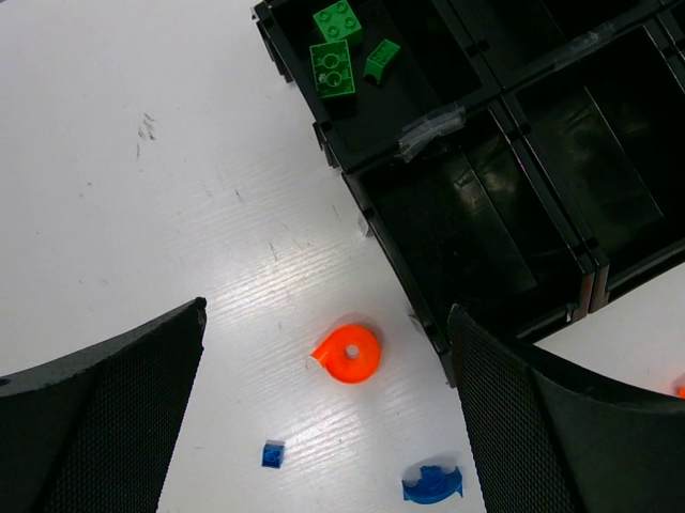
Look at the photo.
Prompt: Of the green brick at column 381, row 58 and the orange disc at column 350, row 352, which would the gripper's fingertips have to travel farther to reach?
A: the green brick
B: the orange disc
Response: A: the green brick

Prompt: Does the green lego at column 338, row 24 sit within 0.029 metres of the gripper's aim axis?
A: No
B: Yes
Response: B: Yes

